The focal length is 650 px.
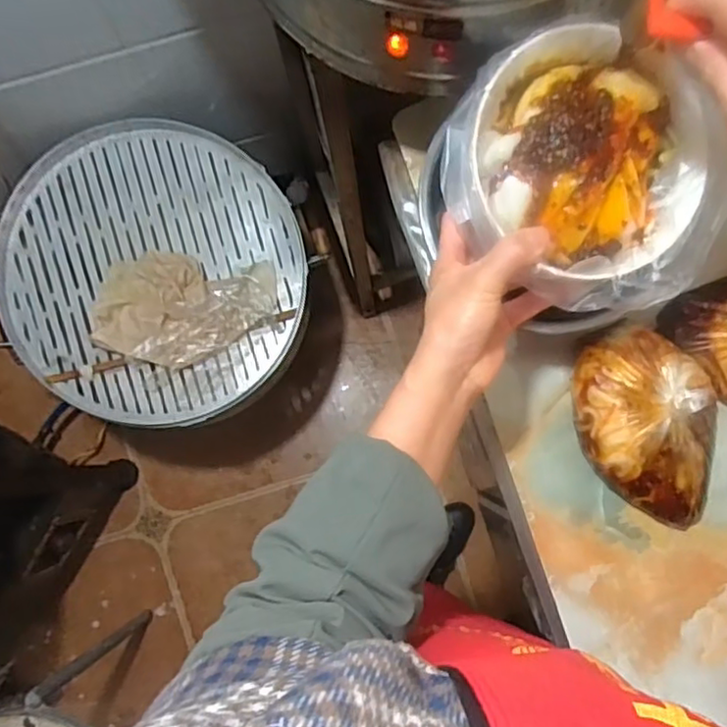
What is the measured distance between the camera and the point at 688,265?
1.397 feet

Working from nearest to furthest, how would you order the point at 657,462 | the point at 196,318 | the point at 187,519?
the point at 657,462 → the point at 196,318 → the point at 187,519

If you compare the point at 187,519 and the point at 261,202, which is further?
the point at 187,519

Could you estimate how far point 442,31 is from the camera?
0.44 m

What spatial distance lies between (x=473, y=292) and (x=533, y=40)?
161mm

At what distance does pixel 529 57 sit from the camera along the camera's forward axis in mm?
435

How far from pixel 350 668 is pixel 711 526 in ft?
1.52

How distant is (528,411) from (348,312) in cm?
88.8

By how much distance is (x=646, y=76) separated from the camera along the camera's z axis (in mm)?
441

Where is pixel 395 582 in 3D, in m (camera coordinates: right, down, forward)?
(0.021, 0.138, 0.390)

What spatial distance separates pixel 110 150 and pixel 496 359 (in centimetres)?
84.3

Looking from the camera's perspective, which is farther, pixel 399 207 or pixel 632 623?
pixel 399 207

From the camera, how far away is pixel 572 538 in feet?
1.84

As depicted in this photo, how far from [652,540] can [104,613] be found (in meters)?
1.22

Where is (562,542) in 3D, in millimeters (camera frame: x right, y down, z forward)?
(182, 163, 560)

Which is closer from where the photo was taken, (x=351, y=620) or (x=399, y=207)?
(x=351, y=620)

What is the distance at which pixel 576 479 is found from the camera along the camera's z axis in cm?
56.6

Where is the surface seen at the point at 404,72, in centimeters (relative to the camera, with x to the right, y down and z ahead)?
(3.4, -21.6, 52.1)

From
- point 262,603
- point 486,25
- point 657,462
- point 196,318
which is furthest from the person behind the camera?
point 196,318

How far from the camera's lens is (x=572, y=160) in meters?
0.42

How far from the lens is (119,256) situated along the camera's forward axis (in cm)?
104.5

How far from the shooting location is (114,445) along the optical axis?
56.41 inches

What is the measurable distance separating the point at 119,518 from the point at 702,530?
3.954 feet
